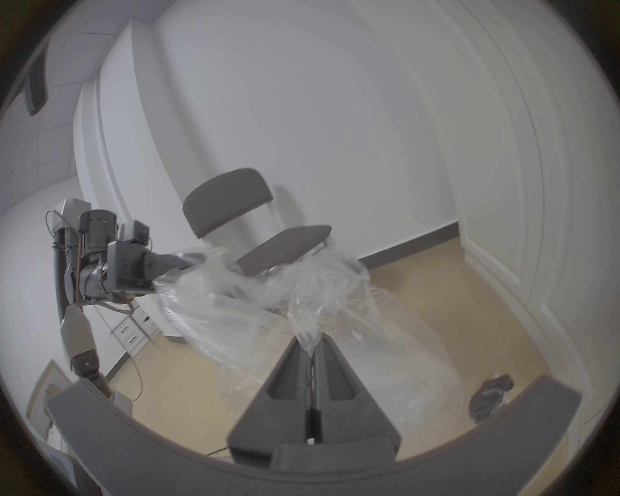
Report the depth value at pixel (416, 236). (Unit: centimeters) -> 80.0
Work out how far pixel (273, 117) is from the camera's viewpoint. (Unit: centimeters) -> 66.2
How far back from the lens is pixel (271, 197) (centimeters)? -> 75.0
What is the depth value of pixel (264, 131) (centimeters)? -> 70.0
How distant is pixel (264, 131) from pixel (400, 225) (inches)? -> 32.7
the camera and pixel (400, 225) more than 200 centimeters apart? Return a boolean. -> false
